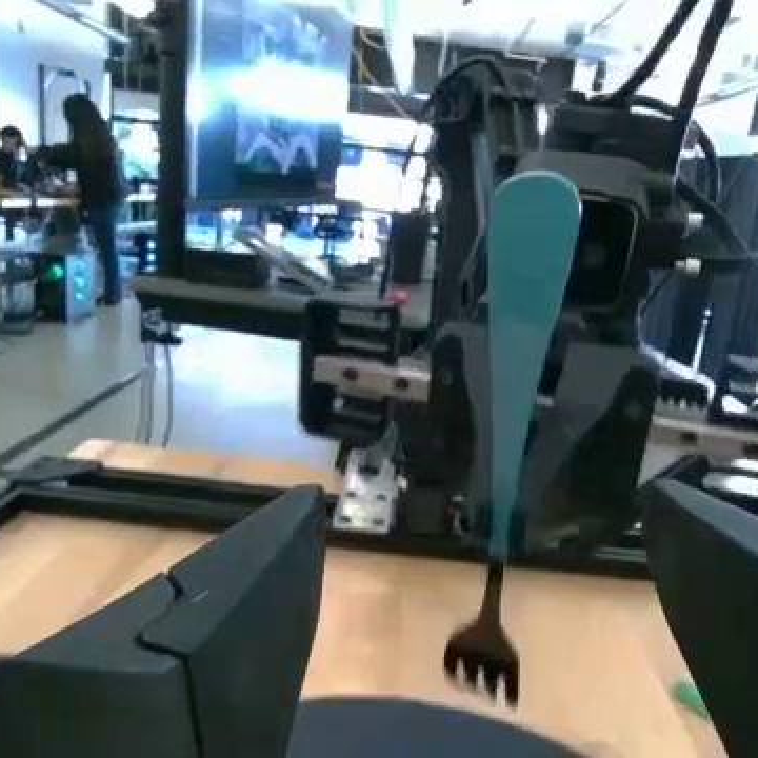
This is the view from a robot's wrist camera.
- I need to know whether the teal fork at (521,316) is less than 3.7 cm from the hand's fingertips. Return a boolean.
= false
